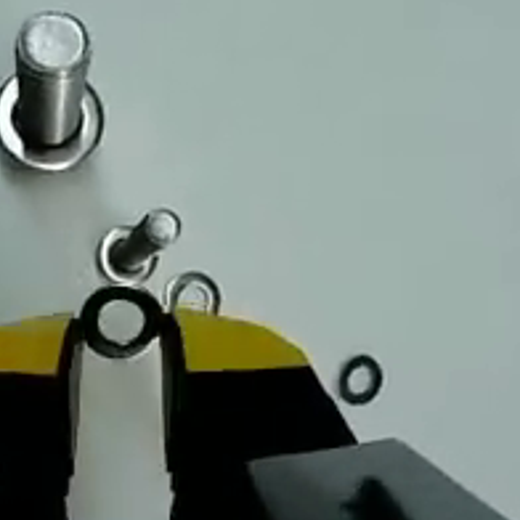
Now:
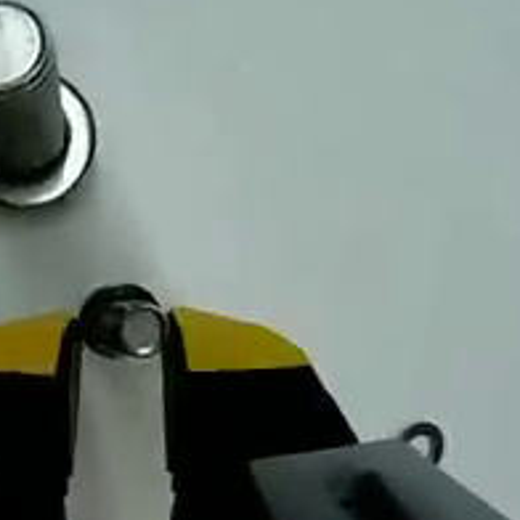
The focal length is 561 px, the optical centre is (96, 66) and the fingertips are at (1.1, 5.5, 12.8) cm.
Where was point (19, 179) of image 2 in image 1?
[45, 147]
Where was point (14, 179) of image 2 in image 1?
[41, 147]
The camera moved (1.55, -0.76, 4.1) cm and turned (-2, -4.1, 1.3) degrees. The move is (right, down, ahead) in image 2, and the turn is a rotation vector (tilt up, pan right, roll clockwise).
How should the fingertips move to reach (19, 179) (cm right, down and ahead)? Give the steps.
Match in image 1: (45, 147)
Lens distortion: small
Corrected for the turn = (45, 147) rotated by (2, 4.1, -1.3) degrees = (87, 127)
Parallax in x = 87 − 19 = 68 px
Pixels from centre = 87 − 96 = -9 px
Depth = (focal length × move right − pixels from centre × move ahead) ÷ parallax = (561 × 1.55 − (-9) × 4.1) ÷ 68 = (869.55 − (-36.9)) ÷ 68 = 906.45 ÷ 68 = 13.3 cm
Right of the camera = (x − centre x) × depth ÷ focal length = (19 − 96) × 13.3 ÷ 561 = -1.8 cm
Down from the camera = (y − centre y) × depth ÷ focal length = (179 − 66) × 13.3 ÷ 561 = 2.7 cm
Offset = (right, down, depth) − fingertips = (-1.8, 2.7, 13.3) − (1.1, 5.5, 12.8) = (-2.9, -2.8, 0.5) cm
Between the fingers? no
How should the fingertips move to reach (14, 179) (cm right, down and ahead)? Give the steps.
Match in image 1: (41, 147)
Lens distortion: small
Corrected for the turn = (41, 147) rotated by (2, 4.1, -1.3) degrees = (83, 128)
Parallax in x = 83 − 14 = 69 px
Pixels from centre = 83 − 96 = -13 px
Depth = (focal length × move right − pixels from centre × move ahead) ÷ parallax = (561 × 1.55 − (-13) × 4.1) ÷ 69 = (869.55 − (-53.3)) ÷ 69 = 922.85 ÷ 69 = 13.4 cm
Right of the camera = (x − centre x) × depth ÷ focal length = (14 − 96) × 13.4 ÷ 561 = -2.0 cm
Down from the camera = (y − centre y) × depth ÷ focal length = (179 − 66) × 13.4 ÷ 561 = 2.7 cm
Offset = (right, down, depth) − fingertips = (-2.0, 2.7, 13.4) − (1.1, 5.5, 12.8) = (-3.1, -2.8, 0.6) cm
Between the fingers? no
